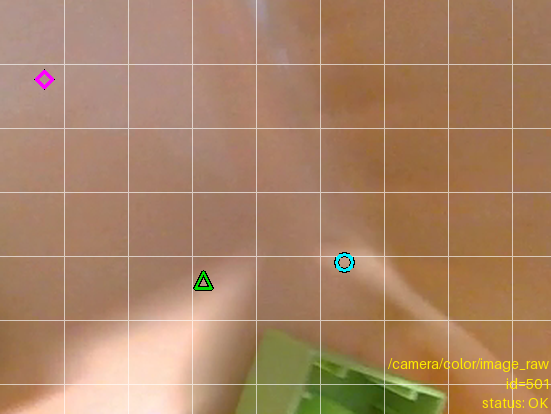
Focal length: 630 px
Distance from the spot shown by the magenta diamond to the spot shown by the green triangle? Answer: Roughly 4.4 centimetres in a straight line.
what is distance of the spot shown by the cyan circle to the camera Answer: 12.6 centimetres from the camera.
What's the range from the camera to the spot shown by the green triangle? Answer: About 11.6 centimetres.
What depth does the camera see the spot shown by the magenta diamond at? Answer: Roughly 10.5 centimetres.
